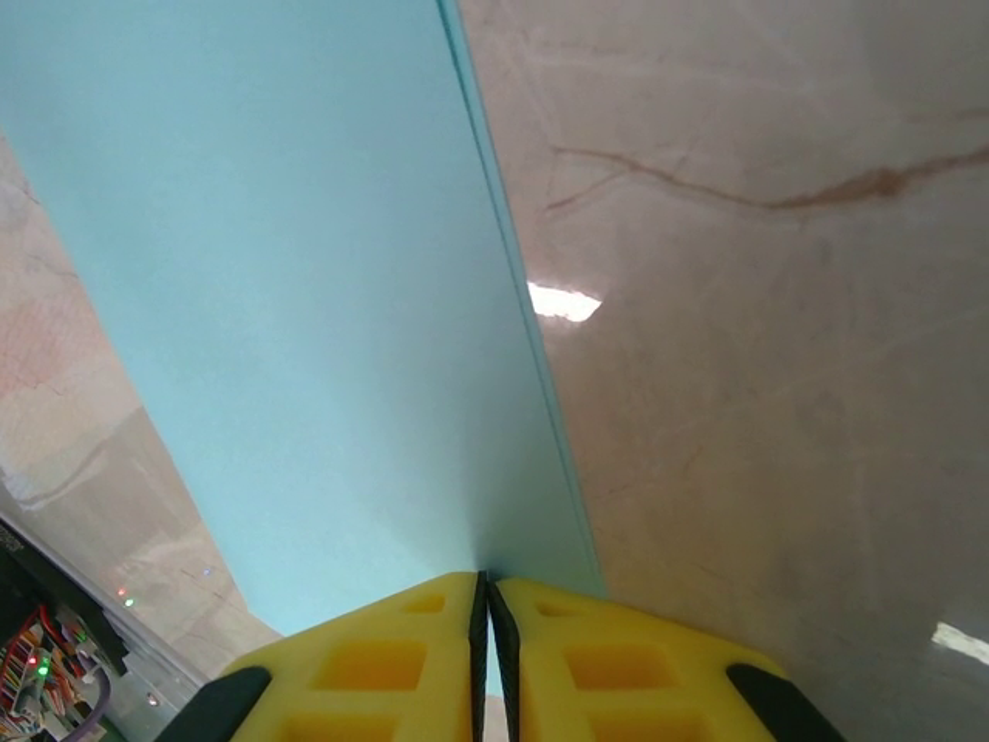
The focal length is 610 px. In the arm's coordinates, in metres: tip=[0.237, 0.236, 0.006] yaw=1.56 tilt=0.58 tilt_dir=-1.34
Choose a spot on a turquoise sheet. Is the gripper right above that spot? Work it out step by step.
Turquoise sheet: at (266, 181)
Going straight down, the gripper lands at: (499, 598)
Gap right in the picture ≈ -0.034 m
Gap up in the picture ≈ 0.060 m
Picture right, in the arm's axes = (cos(yaw), sin(yaw)) = (cos(1.56), sin(1.56)) = (0.011, 1.000)
Picture up, in the arm's axes = (-sin(yaw), cos(yaw)) = (-1.000, 0.011)
Move = gap right · picture right + gap up · picture up = -0.034 · (0.011, 1.000) + 0.060 · (-1.000, 0.011) = (-0.060, -0.033) m
Goal = tip + move = (0.237, 0.236) + (-0.060, -0.033) = (0.177, 0.203) m
Distance to move = √((-0.060)² + (-0.033)²) = 0.068 m
Lined up (within 0.02 m)? 0.068 ≥ 0.02, so no
